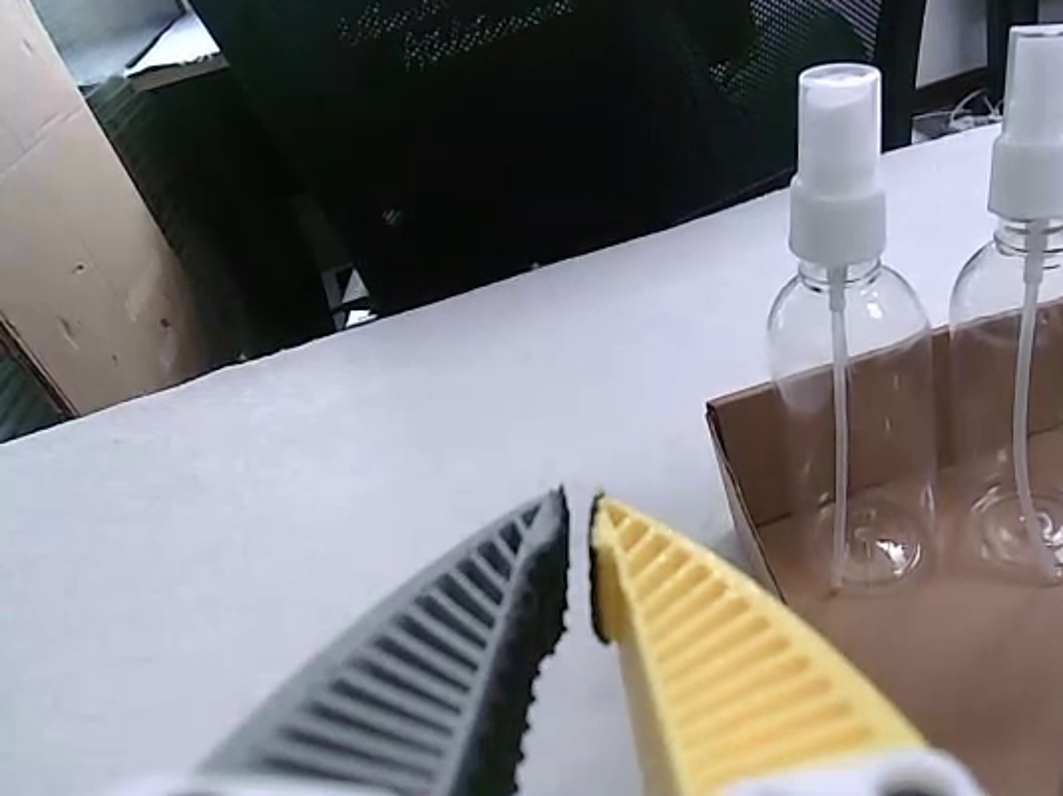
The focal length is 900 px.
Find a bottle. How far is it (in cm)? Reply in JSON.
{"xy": [886, 516], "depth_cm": 26.4}
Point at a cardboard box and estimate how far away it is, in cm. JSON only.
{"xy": [970, 647], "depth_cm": 25.0}
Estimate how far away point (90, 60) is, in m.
0.842
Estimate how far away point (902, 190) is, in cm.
47.1
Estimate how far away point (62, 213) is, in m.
0.655
